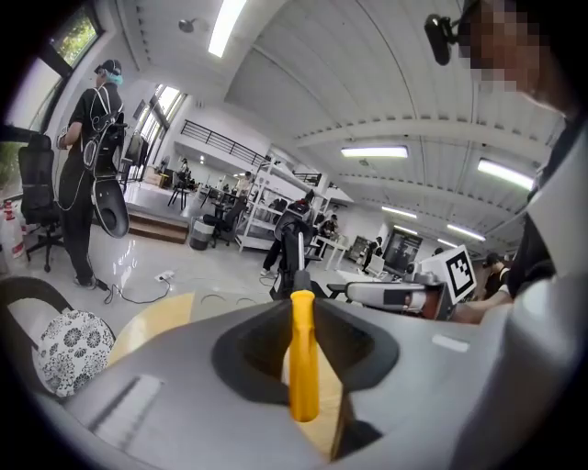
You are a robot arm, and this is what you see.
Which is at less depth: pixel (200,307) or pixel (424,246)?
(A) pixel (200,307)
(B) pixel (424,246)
(A)
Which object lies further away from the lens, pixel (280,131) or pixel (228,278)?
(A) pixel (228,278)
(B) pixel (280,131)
(B)
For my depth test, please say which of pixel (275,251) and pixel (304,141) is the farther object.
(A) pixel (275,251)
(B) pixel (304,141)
(B)
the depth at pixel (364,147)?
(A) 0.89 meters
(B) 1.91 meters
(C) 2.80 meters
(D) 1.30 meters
(B)
